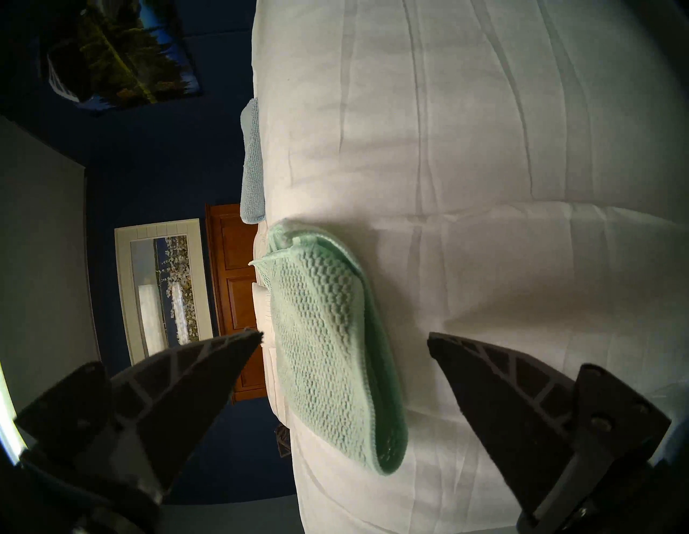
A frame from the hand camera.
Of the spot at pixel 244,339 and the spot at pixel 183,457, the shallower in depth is the spot at pixel 183,457.
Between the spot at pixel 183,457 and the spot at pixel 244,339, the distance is five centimetres.
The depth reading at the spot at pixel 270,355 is one hundred fifty-two centimetres.
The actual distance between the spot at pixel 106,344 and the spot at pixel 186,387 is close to two hundred seventy-nine centimetres.
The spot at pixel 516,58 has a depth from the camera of eleven centimetres.
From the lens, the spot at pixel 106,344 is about one hundred ninety-two centimetres away.
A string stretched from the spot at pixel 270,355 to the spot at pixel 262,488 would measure one hundred seventy-five centimetres.
